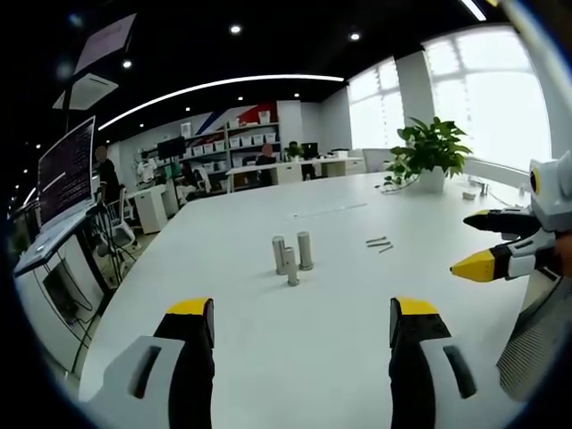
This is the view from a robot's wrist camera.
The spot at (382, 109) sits 120.2 in from the camera.
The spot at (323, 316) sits 8.4 in from the camera.
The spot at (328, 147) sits 221.5 in from the camera.
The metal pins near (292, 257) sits 10.7 in from the camera.
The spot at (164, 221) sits 112.6 in from the camera.
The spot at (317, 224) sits 19.8 in from the camera.
